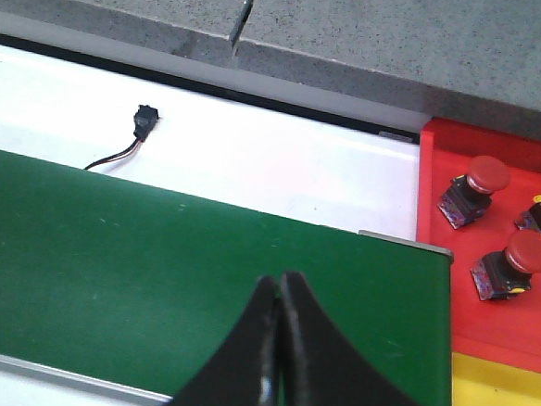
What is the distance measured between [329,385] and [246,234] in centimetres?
29.4

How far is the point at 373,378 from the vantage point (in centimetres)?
7.1

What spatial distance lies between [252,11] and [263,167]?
16.3 cm

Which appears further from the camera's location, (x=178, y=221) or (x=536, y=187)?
(x=536, y=187)

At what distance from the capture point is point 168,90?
52.8cm

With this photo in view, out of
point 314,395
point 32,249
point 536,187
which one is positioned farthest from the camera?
point 536,187

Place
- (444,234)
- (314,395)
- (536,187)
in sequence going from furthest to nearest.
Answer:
(536,187) > (444,234) > (314,395)

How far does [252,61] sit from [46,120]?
228 millimetres

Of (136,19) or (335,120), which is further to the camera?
(335,120)

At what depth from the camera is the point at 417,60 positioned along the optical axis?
17.78 inches

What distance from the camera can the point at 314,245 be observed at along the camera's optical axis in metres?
0.361

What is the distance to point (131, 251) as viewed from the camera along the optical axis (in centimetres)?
34.8

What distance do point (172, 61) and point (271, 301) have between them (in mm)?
457

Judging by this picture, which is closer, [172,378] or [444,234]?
[172,378]

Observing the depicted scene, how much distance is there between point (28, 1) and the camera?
47.1 cm

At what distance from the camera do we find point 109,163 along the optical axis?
46.6 centimetres

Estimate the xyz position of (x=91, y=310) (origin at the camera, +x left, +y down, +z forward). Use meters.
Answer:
(0.124, 0.074, 0.323)

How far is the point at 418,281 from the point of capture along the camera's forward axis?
1.156 ft

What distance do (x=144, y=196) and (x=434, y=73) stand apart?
30.1cm

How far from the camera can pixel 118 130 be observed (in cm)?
49.1

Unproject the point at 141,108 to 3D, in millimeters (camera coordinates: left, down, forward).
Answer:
(140, -102, 493)

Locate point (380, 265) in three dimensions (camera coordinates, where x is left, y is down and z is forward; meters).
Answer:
(-0.086, 0.049, 0.357)
